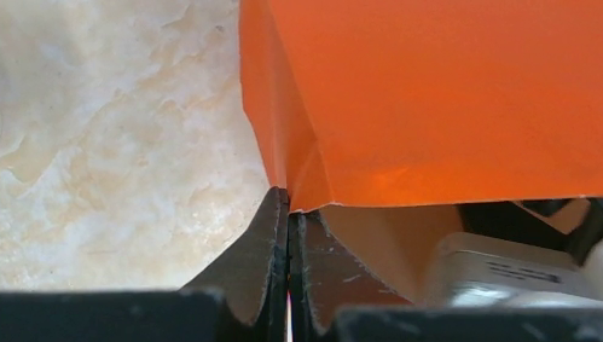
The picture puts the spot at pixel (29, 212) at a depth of fifteen inches.
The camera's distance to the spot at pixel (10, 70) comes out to fourteen inches.
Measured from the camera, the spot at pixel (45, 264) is fifteen inches away.
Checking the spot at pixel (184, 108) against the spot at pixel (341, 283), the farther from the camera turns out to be the spot at pixel (184, 108).
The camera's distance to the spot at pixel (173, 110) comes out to fifteen inches.
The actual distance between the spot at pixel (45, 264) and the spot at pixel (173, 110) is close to six inches.
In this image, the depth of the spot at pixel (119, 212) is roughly fifteen inches.
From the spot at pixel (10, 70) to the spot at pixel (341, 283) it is fourteen inches.
